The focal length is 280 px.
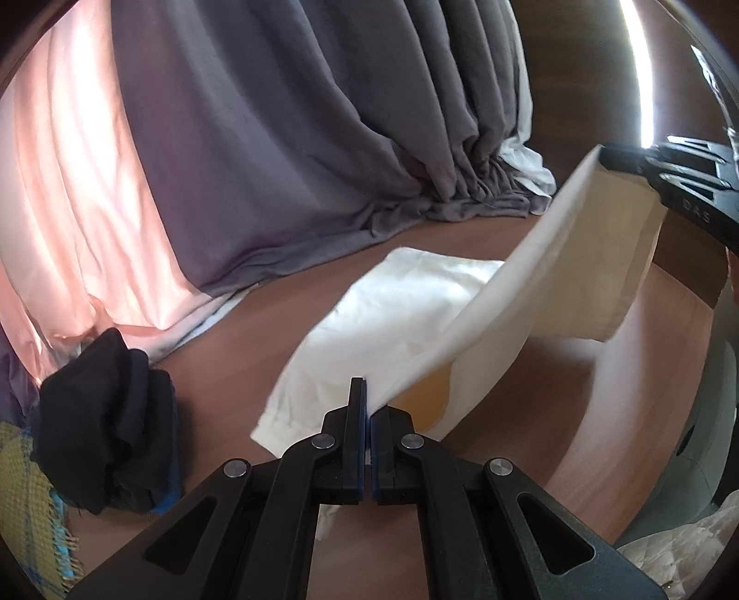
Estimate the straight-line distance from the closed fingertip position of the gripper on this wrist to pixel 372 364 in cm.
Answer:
19.8

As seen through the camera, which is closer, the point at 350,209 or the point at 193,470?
the point at 193,470

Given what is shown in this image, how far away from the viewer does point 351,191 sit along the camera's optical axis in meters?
0.553

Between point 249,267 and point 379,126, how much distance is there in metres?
0.365

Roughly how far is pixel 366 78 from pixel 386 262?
0.346 metres

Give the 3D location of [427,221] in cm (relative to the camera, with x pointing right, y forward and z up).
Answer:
(12.9, 60.6, 19.6)

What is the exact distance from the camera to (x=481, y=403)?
272 mm

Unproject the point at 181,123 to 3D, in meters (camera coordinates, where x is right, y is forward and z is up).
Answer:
(-0.272, 0.284, 0.272)

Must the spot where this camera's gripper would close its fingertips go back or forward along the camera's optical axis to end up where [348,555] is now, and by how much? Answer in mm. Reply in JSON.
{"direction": "forward", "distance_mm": 50}

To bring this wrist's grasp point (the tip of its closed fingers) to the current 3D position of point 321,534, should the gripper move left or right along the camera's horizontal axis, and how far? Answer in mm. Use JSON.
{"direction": "left", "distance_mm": 43}

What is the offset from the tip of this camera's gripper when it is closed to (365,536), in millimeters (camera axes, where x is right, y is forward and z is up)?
(-3, 63, -163)

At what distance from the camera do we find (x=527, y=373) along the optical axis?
0.285 meters

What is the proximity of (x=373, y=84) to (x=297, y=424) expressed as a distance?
54.1 cm

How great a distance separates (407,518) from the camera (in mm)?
201

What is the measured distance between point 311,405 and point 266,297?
0.267 m

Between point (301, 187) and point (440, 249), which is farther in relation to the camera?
point (440, 249)

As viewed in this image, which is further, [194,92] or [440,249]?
[440,249]

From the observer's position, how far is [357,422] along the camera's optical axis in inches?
3.57

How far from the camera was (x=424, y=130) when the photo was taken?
17.07 inches

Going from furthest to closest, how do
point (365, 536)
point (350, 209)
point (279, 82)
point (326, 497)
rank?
1. point (350, 209)
2. point (279, 82)
3. point (365, 536)
4. point (326, 497)

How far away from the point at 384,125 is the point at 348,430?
524 millimetres

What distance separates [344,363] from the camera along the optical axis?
33.5 centimetres

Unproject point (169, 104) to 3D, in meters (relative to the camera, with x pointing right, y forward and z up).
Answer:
(-0.291, 0.257, 0.301)

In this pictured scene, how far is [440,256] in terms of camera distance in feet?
1.534

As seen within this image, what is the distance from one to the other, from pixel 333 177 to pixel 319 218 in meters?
0.090

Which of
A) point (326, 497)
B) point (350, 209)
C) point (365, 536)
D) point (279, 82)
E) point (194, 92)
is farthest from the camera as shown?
point (350, 209)

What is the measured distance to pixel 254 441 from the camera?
0.285m
